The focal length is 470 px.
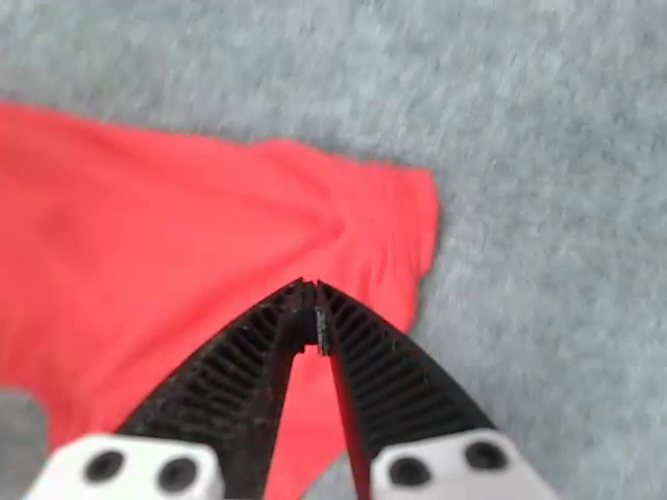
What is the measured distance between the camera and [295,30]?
0.210m

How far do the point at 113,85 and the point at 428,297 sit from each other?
0.580ft

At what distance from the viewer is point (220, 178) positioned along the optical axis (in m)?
0.218

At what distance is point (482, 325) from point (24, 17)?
0.839ft

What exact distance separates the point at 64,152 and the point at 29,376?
0.359 ft

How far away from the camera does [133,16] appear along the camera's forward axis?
0.677 feet

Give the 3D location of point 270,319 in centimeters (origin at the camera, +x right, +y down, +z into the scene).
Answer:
(-1.5, 2.0, 12.0)

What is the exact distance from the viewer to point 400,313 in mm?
233

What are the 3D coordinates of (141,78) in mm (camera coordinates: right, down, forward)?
(-83, -73, 212)

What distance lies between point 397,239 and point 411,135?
49 millimetres

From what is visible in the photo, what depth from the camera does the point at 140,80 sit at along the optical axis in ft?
0.696

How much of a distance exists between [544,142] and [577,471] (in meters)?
0.178

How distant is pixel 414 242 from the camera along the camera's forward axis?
227 mm

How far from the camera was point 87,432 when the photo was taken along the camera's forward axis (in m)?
0.237

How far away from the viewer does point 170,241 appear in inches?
8.73

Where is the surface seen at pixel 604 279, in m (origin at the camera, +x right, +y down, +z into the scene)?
(0.140, 0.019, 0.240)

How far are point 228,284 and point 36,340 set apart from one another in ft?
0.310

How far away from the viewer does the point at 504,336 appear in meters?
0.240
